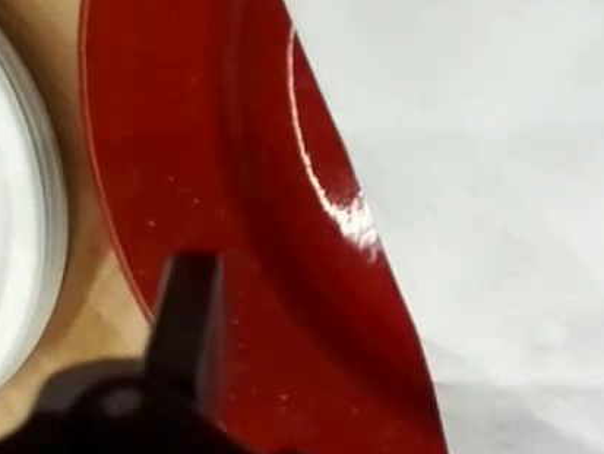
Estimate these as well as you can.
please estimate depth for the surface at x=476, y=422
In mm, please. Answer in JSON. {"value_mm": 282}
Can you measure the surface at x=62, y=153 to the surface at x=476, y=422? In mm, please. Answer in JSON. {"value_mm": 141}
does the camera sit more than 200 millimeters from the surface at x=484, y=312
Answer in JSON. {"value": true}
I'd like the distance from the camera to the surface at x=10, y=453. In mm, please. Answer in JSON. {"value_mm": 113}
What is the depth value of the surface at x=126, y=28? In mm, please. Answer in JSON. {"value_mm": 279}
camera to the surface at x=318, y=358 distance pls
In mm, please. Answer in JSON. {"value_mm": 291}
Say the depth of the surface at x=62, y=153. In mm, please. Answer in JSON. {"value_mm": 315}
